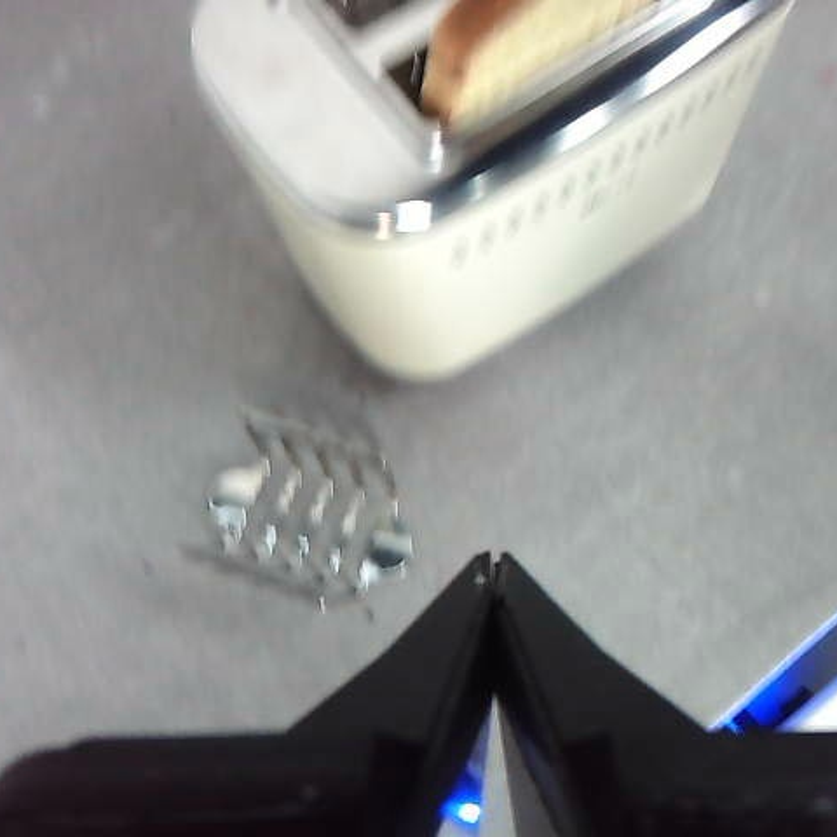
- the rack near (304, 525) broader than 20 centimeters
Write 1 for yes and 0 for no.
- 0
